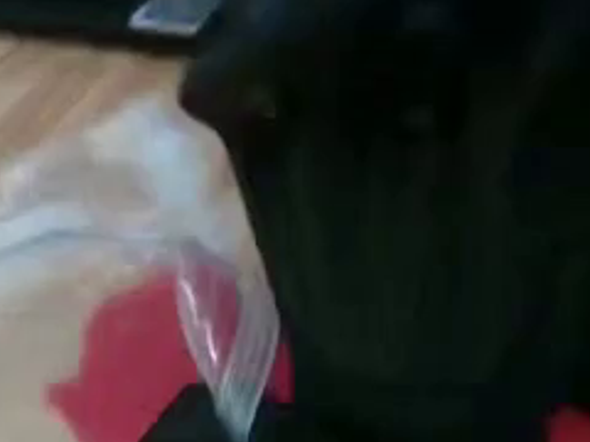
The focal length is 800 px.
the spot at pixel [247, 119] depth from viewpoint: 4 in
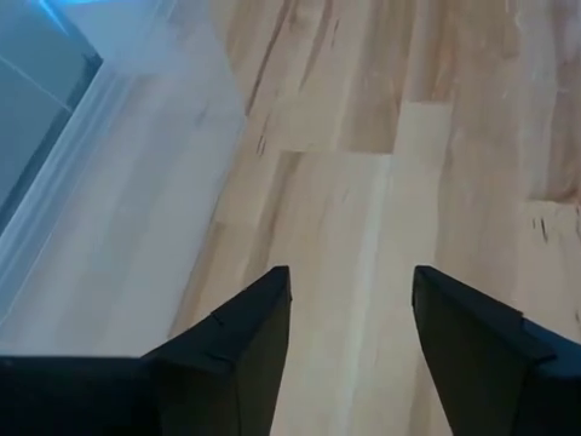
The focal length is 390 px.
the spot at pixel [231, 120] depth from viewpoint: 14 in
